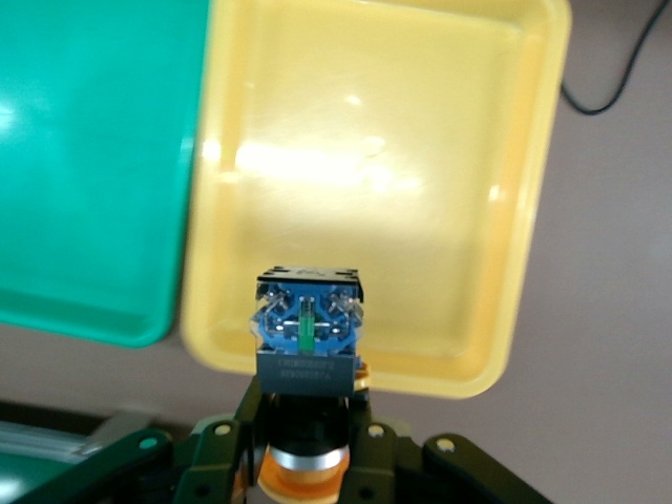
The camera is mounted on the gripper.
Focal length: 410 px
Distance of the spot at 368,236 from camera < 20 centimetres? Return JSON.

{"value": false}

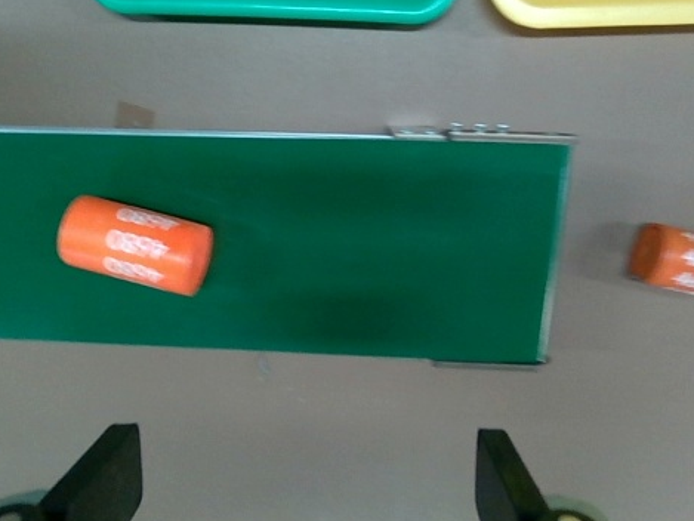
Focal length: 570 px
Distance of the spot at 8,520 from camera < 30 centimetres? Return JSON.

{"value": true}

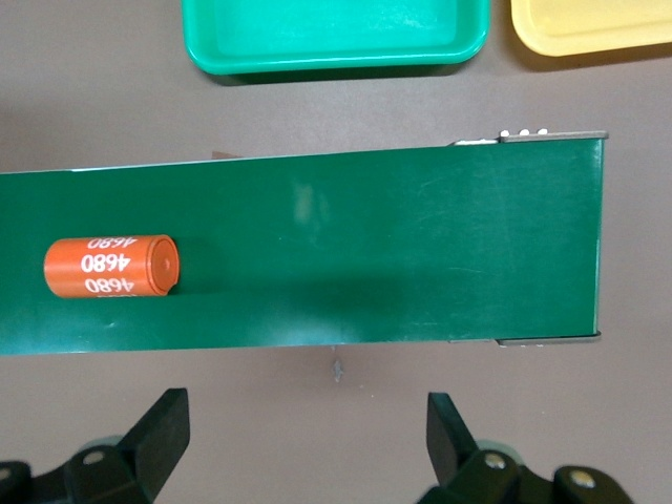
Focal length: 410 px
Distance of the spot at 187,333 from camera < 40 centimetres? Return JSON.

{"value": true}

